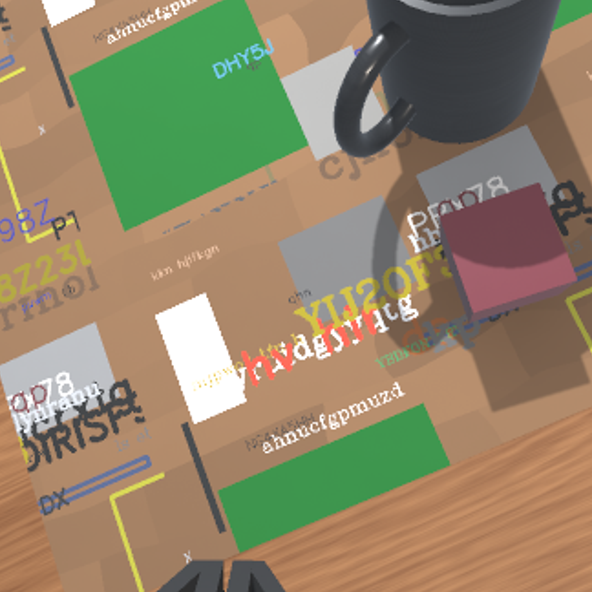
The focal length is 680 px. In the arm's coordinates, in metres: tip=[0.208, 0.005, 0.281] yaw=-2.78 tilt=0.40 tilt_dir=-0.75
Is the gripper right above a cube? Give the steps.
Cube: pixel (505, 253)
Where the gripper would land: (381, 442)
Offset right in the image ≈ 0.050 m
Offset up in the image ≈ 0.074 m
Image right, in the arm's axes = (cos(yaw), sin(yaw)) = (cos(-2.78), sin(-2.78)) = (-0.935, -0.354)
Image up, in the arm's axes = (-sin(yaw), cos(yaw)) = (0.354, -0.935)
Move = offset right · image right + offset up · image up = 0.050 · (-0.935, -0.354) + 0.074 · (0.354, -0.935) = (-0.021, -0.087) m
Goal = tip + move = (0.208, 0.005) + (-0.021, -0.087) = (0.187, -0.082) m
Length of the move = √((-0.021)² + (-0.087)²) = 0.089 m
Lined up (within 0.02 m)? 0.089 ≥ 0.02, so no
